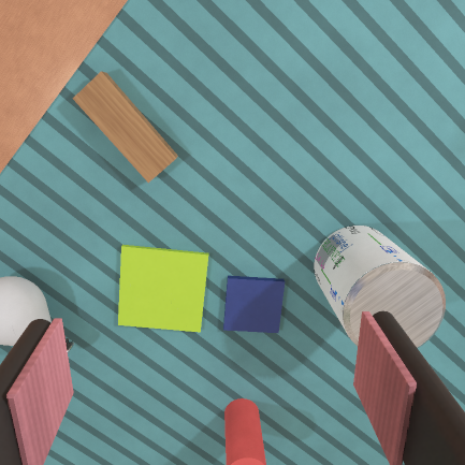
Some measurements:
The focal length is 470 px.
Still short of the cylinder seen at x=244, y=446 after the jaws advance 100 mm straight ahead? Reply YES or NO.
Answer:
YES
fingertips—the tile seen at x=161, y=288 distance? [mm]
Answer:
315 mm
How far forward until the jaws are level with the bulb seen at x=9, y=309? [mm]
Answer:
240 mm
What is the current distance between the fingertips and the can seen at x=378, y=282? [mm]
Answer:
228 mm
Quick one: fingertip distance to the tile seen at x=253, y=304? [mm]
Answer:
318 mm
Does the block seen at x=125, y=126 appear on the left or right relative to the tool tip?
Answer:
left
